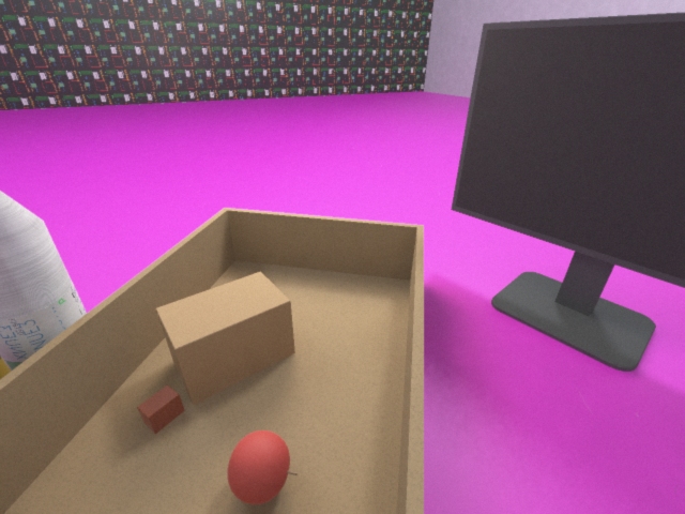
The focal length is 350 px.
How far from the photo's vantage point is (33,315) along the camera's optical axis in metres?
0.368

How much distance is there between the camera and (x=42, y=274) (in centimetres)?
36.5

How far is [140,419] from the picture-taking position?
428mm

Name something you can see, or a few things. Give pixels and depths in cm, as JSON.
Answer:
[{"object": "block", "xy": [161, 409], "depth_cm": 40.6}, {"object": "box", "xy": [227, 333], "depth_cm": 43.0}, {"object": "monitor", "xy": [581, 166], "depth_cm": 51.6}]

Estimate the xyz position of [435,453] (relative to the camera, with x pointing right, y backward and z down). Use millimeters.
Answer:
(106, -396, 224)

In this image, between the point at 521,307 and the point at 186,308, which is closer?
the point at 186,308

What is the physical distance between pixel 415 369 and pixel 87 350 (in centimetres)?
38.2

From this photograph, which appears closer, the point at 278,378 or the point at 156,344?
the point at 278,378

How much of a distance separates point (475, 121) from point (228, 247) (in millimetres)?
530

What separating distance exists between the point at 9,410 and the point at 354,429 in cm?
35.1

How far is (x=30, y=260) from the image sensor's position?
0.352 m

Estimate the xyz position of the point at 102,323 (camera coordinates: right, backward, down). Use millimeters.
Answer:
(-297, -429, 83)

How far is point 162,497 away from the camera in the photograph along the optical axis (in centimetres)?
35.3

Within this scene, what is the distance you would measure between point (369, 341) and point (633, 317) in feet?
1.484

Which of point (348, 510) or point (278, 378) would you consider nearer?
point (348, 510)

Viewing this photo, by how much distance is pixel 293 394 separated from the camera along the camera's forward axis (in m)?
0.460

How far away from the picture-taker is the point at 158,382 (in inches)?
18.70

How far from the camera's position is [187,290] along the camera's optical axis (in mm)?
597
